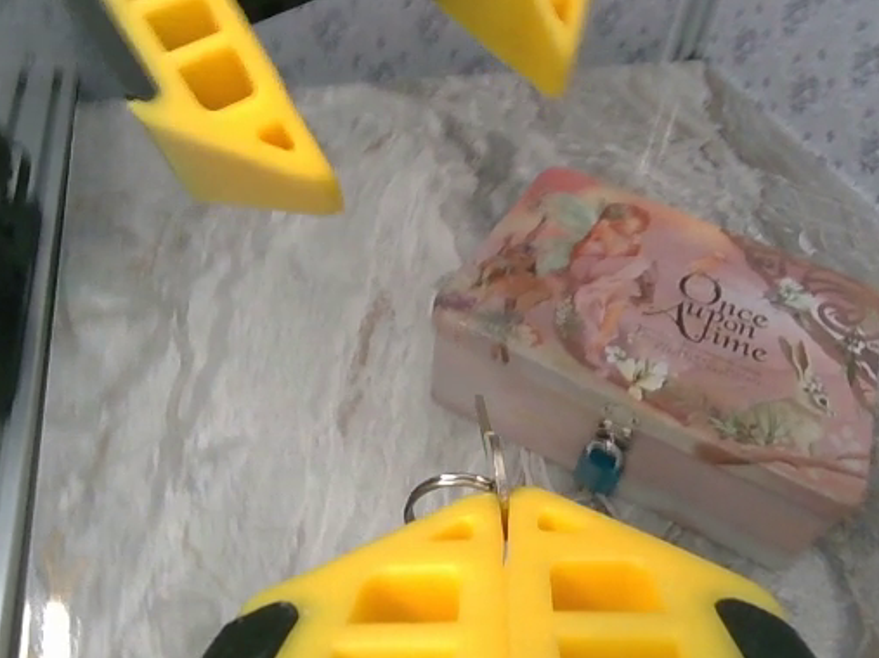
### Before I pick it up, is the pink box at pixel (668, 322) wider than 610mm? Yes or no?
No.

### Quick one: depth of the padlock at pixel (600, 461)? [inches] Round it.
15in.

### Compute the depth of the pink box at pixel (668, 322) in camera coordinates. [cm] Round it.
40cm.

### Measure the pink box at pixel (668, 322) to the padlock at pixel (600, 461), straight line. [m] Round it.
0.09m.

